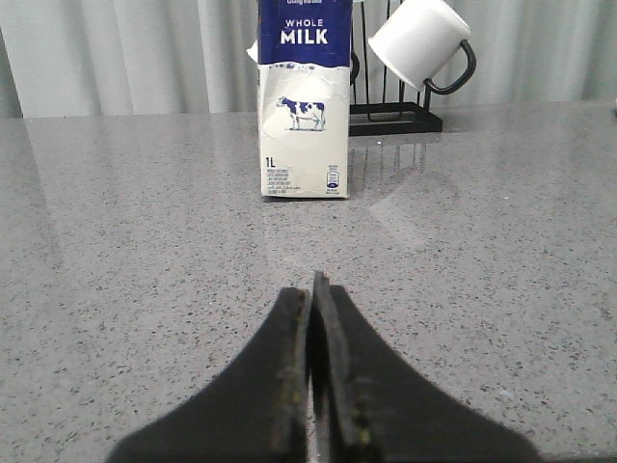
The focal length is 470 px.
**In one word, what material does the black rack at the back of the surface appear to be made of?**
Metal

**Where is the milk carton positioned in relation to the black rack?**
The milk carton is standing in front of the black rack.

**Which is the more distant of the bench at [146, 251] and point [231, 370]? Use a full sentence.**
Between the bench at [146, 251] and point [231, 370], the greater distance from the camera belongs to the bench at [146, 251].

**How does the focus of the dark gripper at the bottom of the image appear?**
Blurred and out of focus.

